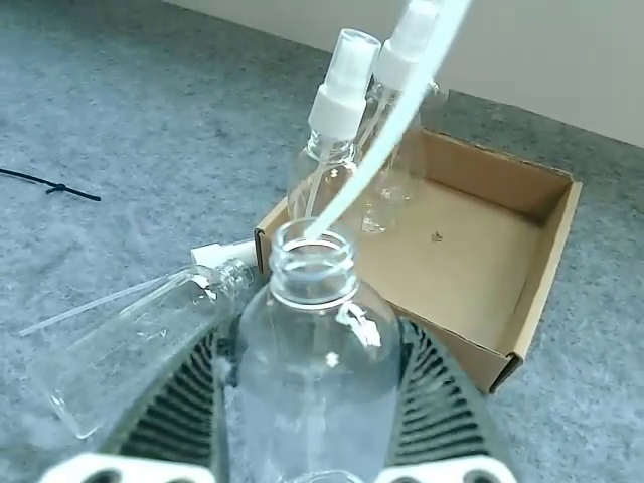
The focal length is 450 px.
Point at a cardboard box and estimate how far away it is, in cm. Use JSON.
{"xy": [468, 261], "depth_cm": 29.7}
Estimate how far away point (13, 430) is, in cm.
21.1
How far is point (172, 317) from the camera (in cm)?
25.8
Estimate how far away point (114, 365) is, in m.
0.24
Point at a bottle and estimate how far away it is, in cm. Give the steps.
Position in the image: (318, 351)
Edges: (237, 350), (399, 350)
Apparent span = 399 - 237 = 162 px
True span ≈ 3.9 cm
Distance = focal length * true span / apparent span = 450 * 3.9 / 162 = 10.8 cm
